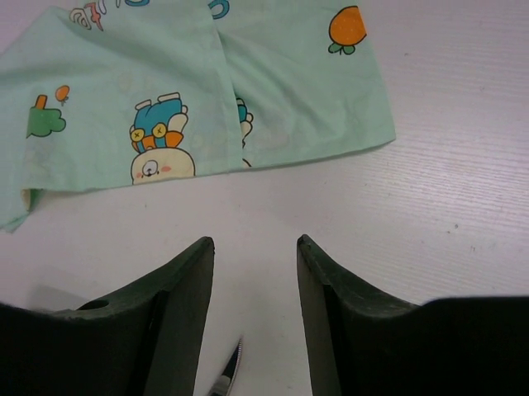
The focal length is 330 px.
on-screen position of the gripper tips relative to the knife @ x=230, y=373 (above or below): above
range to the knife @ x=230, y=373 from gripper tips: 16.6 centimetres
